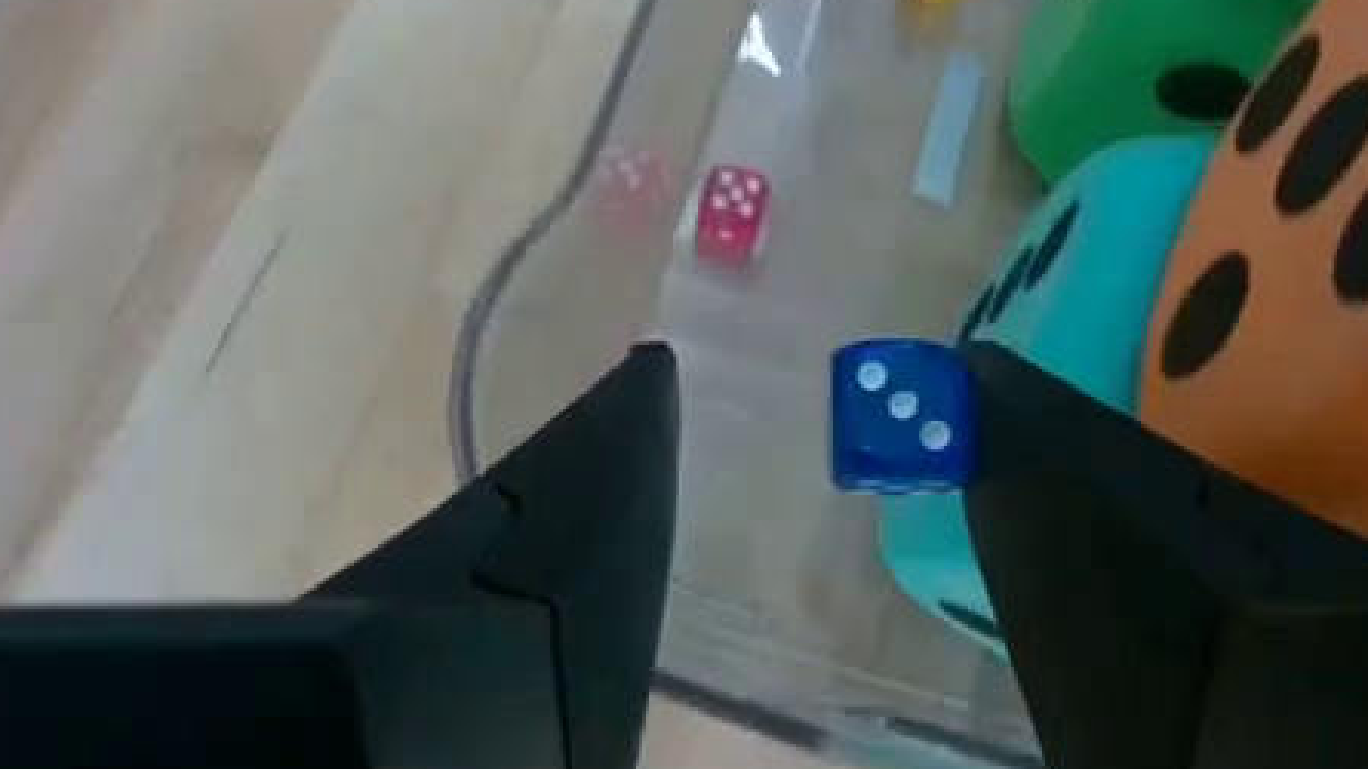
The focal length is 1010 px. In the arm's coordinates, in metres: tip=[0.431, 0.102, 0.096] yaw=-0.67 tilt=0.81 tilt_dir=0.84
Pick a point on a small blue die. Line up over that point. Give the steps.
Small blue die: pixel (899, 416)
Going straight down, the gripper lands at: (834, 408)
Offset right in the image ≈ 0.004 m
Offset up in the image ≈ -0.005 m
Image right, in the arm's axes = (cos(yaw), sin(yaw)) = (cos(-0.67), sin(-0.67)) = (0.784, -0.621)
Image up, in the arm's axes = (-sin(yaw), cos(yaw)) = (0.621, 0.784)
Move = offset right · image right + offset up · image up = 0.004 · (0.784, -0.621) + (-0.005) · (0.621, 0.784) = (0.000, -0.006) m
Target = tip + move = (0.431, 0.102) + (0.000, -0.006) = (0.431, 0.096) m
Distance to move = √(0.000² + (-0.006)²) = 0.006 m
Already lined up (within 0.02 m)? 0.006 < 0.02, so yes
